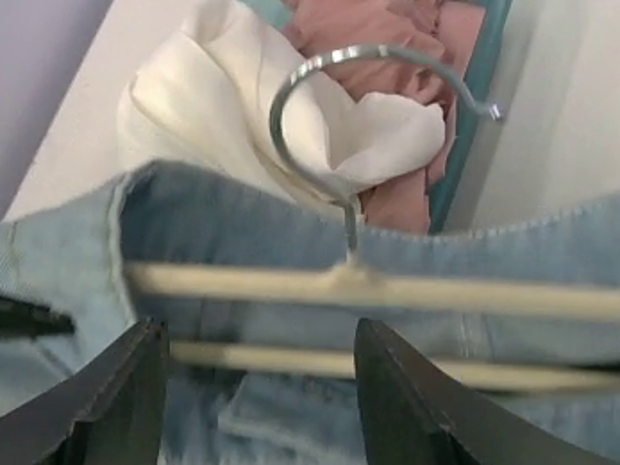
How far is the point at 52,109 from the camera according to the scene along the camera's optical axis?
34.25 inches

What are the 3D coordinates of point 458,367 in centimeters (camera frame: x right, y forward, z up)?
(5.2, 25.0, -4.8)

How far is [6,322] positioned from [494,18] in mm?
392

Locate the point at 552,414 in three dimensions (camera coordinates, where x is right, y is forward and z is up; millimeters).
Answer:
(83, 243, -62)

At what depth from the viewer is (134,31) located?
813 millimetres

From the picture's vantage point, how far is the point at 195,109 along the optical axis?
1.435 feet

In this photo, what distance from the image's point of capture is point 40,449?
79mm

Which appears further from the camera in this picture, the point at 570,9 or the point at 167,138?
the point at 570,9

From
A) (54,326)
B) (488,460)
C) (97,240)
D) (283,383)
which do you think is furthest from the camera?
(283,383)

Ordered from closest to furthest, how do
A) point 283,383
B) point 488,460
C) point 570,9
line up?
point 488,460, point 283,383, point 570,9

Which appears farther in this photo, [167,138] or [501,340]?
[167,138]

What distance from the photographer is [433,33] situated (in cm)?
52.4

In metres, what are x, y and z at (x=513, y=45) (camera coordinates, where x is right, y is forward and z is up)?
(0.163, 0.574, 0.150)

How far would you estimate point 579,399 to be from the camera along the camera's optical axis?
24.0 centimetres

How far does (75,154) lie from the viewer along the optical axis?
79.6cm

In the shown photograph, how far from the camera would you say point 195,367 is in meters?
0.26

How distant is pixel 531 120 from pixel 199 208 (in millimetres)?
367

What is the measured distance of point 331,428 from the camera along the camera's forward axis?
262 millimetres

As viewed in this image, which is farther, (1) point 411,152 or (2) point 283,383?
(1) point 411,152

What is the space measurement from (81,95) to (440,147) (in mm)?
526

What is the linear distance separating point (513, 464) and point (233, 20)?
0.44 metres

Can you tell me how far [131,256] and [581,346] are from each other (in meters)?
0.16

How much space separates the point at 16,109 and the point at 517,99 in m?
0.59
